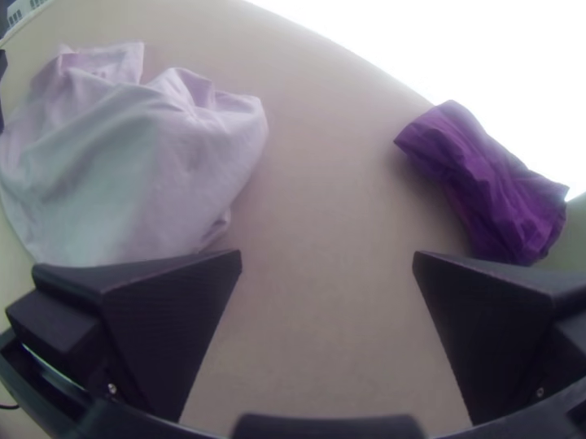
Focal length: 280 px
camera depth of the spot at (511,180) (centimeters) = 31.2
viewer distance to the spot at (317,80) (centimeters) = 39.0
the spot at (282,256) ↔ the spot at (511,180) distance (centimeters) = 33.9
the spot at (301,254) depth from viewpoint (centimeters) = 29.8
the spot at (282,256) observed depth (centimeters) = 29.3
